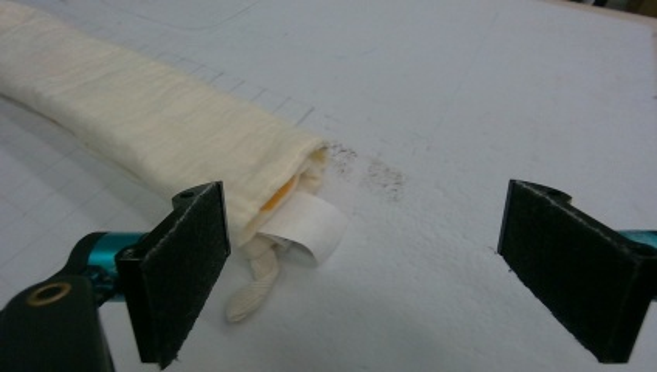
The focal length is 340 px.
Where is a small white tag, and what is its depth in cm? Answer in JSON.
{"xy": [307, 222], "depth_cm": 15.7}
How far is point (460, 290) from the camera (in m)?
0.144
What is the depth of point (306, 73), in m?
0.246
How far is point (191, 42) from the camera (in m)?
0.273
